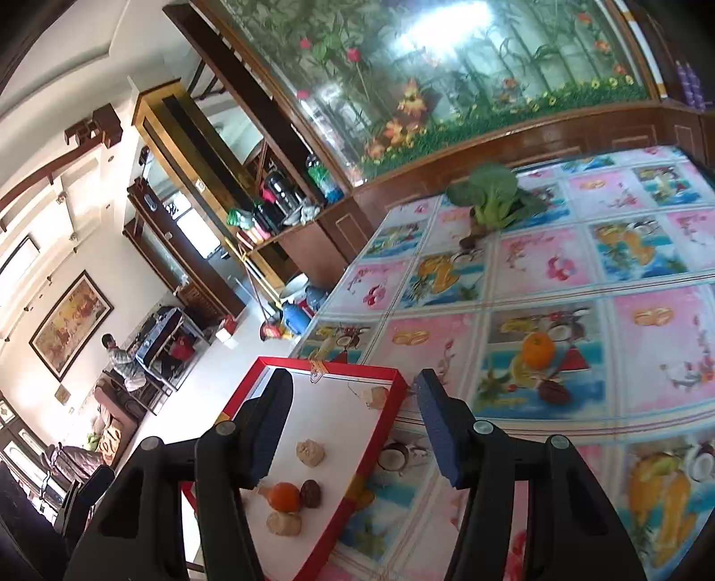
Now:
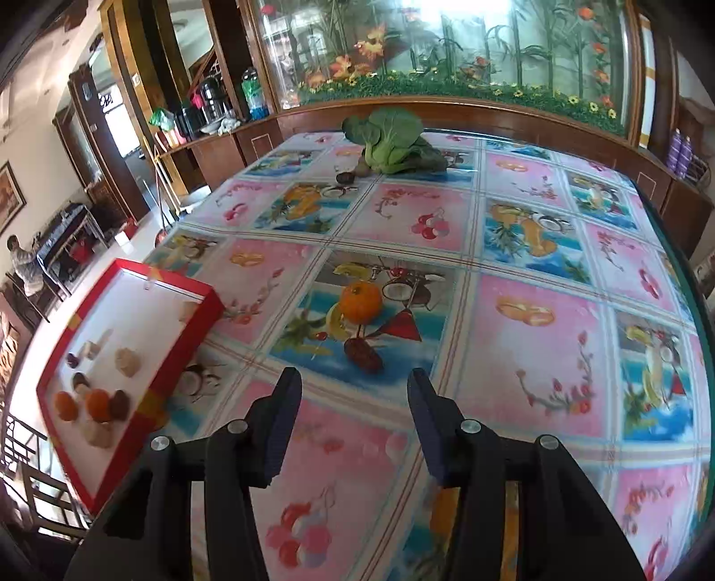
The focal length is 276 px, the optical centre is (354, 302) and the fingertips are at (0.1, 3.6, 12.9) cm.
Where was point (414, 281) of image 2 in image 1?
[568, 321]
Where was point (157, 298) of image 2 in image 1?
[326, 389]
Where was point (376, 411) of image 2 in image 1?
[575, 433]
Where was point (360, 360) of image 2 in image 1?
[553, 397]
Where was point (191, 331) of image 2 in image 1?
[387, 414]
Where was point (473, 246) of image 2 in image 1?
[598, 274]
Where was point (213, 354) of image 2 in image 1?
[410, 429]
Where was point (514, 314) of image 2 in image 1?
[646, 321]
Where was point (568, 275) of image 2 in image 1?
[671, 271]
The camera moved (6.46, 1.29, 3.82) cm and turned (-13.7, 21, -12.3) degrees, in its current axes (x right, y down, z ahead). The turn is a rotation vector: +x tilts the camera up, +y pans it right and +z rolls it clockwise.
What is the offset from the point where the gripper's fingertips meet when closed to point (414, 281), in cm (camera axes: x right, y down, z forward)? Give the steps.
Match in image 1: (568, 321)
Lens distortion: too large to triangulate
Depth by eye ≈ 22.6 cm
Right of the camera = (x - centre x) · depth / focal length = (414 - 354) · 22.6 / 276 = 4.9 cm
Down from the camera = (y - centre y) · depth / focal length = (281 - 302) · 22.6 / 276 = -1.7 cm
Offset = (right, down, depth) - fingertips = (4.9, -1.7, 22.6) - (0.1, 3.6, 12.9) = (4.8, -5.3, 9.7) cm
Between the fingers? no
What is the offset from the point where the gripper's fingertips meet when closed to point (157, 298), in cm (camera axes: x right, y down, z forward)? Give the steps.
Match in image 1: (326, 389)
Lens distortion: too large to triangulate
Depth by eye ≈ 26.1 cm
Right of the camera ≈ -22.9 cm
Down from the camera ≈ -0.4 cm
Offset = (right, down, depth) - fingertips = (-22.9, -0.4, 26.1) - (0.1, 3.6, 12.9) = (-23.0, -4.0, 13.2) cm
Between the fingers? no
